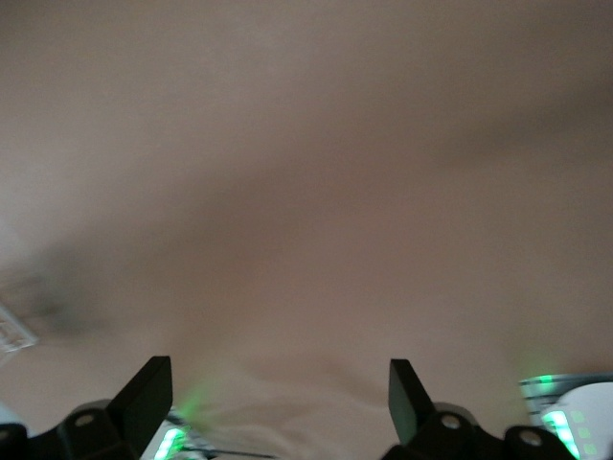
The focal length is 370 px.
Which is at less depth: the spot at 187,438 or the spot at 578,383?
spot at 578,383
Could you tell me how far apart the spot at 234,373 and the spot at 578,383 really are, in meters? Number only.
0.641
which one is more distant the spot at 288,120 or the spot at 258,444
spot at 258,444
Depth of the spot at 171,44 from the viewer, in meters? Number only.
0.479
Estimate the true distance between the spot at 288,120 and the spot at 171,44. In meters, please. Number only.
0.180
